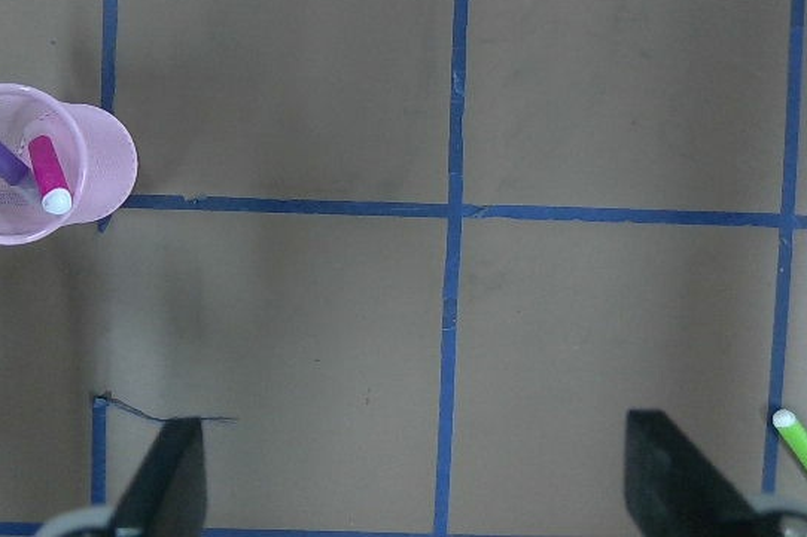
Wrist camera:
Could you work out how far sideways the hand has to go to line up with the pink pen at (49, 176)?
0.185 m to the left.
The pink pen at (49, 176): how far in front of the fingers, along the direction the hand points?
Roughly 0.232 m.
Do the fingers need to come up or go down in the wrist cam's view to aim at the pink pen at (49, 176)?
Up, in the image.
